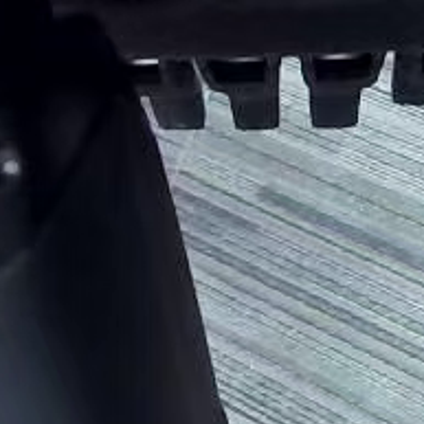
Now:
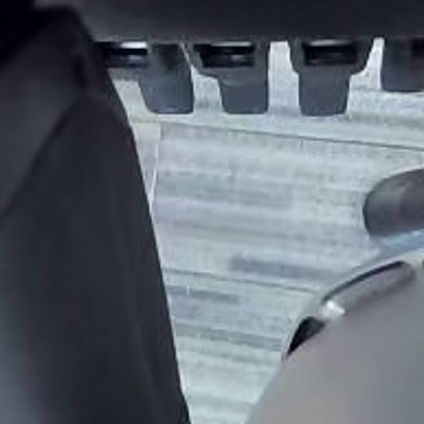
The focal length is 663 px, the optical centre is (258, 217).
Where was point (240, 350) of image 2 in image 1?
[245, 281]
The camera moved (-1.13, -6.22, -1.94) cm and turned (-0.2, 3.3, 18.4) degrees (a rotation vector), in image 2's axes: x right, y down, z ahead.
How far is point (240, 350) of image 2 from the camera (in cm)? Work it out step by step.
Same point in image 1: (245, 281)
Lens distortion: small
With the camera's turn undone = (245, 281) rotated by (0.2, -3.3, -18.4) degrees = (228, 286)
Disparity in y = 286 - 350 = -64 px
Pixels from centre = 286 - 217 = 69 px
Depth = (focal length * move down - pixels from centre * move ahead) / disparity = (663 * (-6.22) - 69 * (-1.94)) / (-64) = (-4123.86 - (-133.86)) / (-64) = -3990 / (-64) = 62.3 cm
